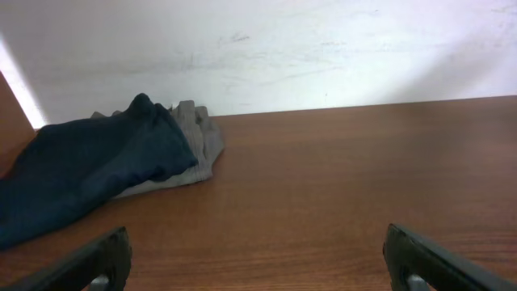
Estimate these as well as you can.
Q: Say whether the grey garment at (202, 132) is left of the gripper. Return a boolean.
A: true
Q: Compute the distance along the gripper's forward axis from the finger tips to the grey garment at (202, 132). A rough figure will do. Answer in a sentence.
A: Depth-wise, along the approach, the grey garment at (202, 132) lies in front of the fingers by 40 cm.
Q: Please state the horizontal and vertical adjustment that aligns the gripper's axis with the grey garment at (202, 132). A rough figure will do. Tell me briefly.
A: Move the gripper 11 cm left and 13 cm down.
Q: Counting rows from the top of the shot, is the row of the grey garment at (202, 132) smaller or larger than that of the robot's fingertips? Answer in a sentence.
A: The row number is smaller for the grey garment at (202, 132).
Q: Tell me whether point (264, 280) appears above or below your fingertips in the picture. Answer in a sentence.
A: Point (264, 280) appears below the fingertips in the picture.
